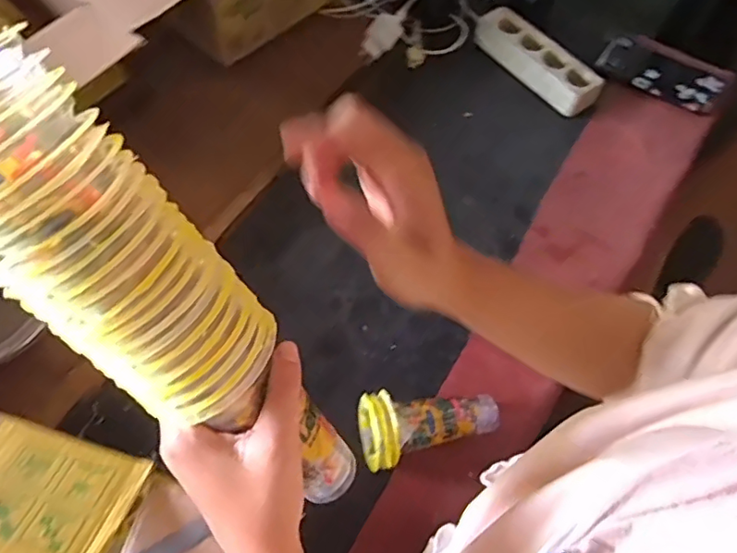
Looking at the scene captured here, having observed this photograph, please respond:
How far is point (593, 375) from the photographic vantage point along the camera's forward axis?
0.394 m

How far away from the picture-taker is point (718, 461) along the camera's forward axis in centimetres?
25.6

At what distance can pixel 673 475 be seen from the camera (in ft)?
0.868

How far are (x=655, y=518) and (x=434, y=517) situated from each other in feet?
1.215

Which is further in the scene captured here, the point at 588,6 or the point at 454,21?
the point at 588,6

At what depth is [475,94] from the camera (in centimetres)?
81.1

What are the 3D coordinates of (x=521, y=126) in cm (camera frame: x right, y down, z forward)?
(21.1, -20.9, 78.8)

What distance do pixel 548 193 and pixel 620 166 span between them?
0.113m

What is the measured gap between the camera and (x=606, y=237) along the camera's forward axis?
728mm

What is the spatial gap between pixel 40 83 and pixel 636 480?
314mm

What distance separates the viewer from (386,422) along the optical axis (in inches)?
21.82

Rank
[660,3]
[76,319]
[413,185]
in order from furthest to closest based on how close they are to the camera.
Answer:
1. [660,3]
2. [413,185]
3. [76,319]

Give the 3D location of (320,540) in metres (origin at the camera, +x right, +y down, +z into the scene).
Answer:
(-0.052, 0.286, 0.609)

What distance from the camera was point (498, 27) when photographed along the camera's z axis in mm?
835

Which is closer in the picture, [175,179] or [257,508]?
[257,508]

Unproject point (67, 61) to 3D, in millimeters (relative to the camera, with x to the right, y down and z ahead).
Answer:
(-364, -260, 672)

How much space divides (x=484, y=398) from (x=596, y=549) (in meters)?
0.343

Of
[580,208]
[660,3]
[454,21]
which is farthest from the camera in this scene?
[660,3]

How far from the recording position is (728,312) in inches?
13.78

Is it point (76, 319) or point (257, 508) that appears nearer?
point (76, 319)

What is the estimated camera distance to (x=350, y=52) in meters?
0.852

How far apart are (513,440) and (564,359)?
0.250m

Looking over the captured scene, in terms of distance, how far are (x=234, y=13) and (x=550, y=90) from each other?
0.445 metres
